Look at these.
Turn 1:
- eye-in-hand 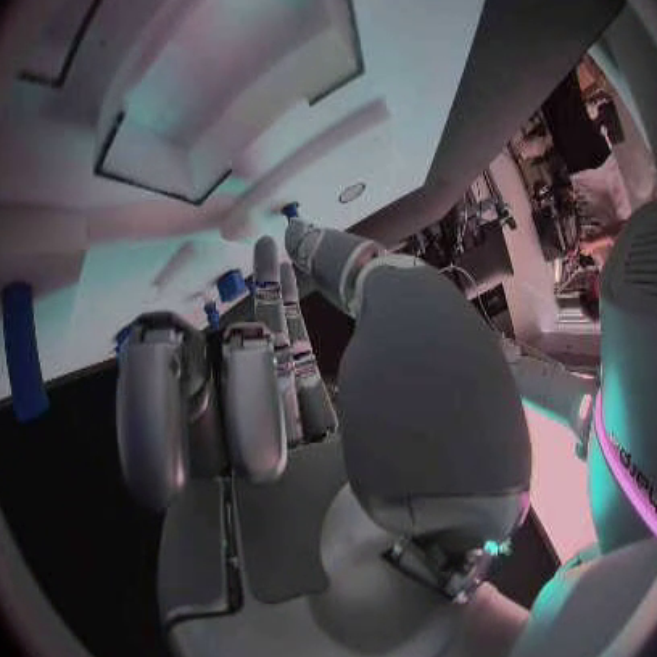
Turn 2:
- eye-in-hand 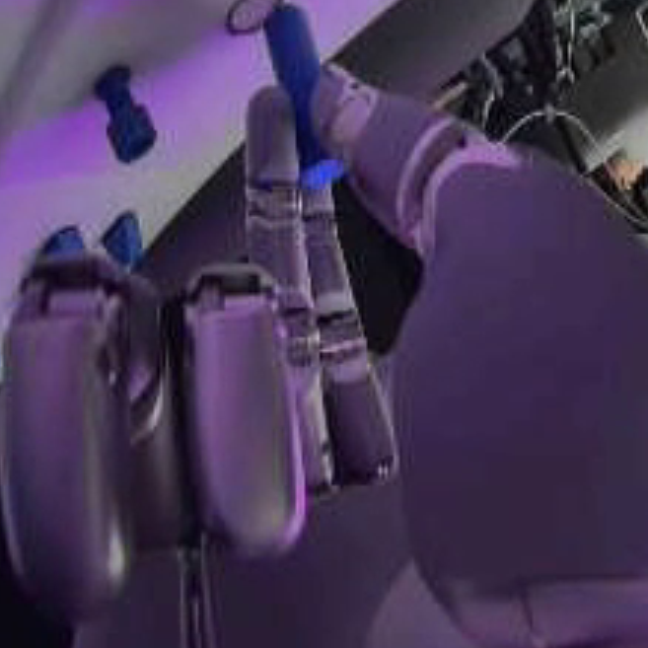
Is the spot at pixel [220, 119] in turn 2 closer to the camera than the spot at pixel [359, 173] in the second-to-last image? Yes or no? no
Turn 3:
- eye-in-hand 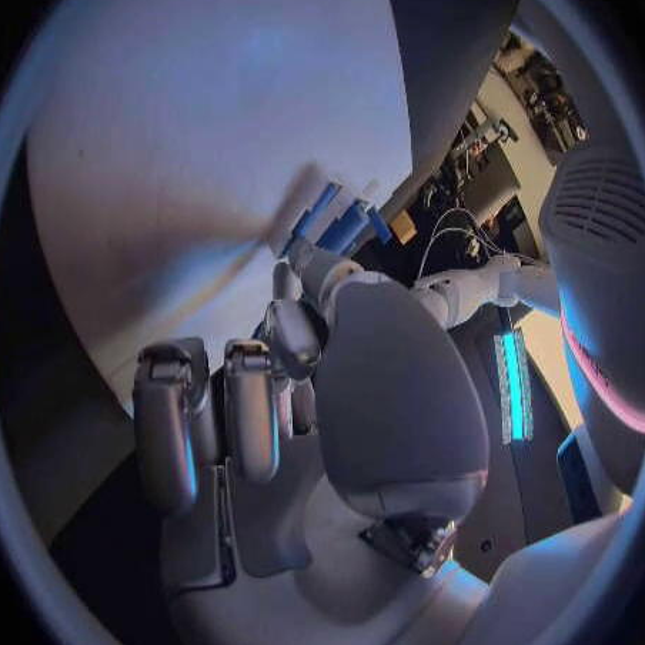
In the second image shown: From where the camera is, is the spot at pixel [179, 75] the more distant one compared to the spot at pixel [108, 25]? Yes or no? yes
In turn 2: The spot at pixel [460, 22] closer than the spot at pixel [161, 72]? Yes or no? no
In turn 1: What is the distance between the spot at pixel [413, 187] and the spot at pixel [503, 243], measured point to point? ~148.0 cm
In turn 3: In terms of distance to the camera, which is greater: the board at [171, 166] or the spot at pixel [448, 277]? the spot at pixel [448, 277]
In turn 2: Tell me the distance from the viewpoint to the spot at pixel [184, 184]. ~22.0 cm
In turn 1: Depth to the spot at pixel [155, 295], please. ~13.8 cm
